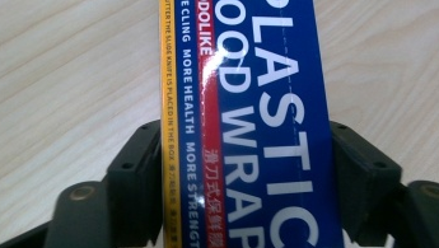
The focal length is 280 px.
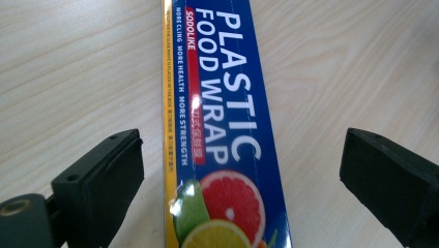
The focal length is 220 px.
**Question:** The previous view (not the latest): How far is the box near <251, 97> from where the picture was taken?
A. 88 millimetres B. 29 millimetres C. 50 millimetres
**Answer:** A.

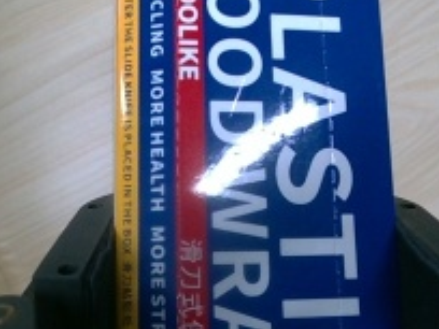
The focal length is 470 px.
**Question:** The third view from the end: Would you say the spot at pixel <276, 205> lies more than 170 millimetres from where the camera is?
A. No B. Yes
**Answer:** A.

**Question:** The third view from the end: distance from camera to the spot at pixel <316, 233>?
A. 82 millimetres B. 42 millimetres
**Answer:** A.

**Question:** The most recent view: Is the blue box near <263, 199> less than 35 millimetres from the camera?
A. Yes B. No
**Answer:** B.

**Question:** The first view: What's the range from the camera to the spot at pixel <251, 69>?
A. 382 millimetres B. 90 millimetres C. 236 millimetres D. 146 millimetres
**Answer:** B.

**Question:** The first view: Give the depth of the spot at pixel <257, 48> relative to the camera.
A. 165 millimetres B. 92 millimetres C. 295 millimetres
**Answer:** B.

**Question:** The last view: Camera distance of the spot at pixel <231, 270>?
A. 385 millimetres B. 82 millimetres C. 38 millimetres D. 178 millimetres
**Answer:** B.

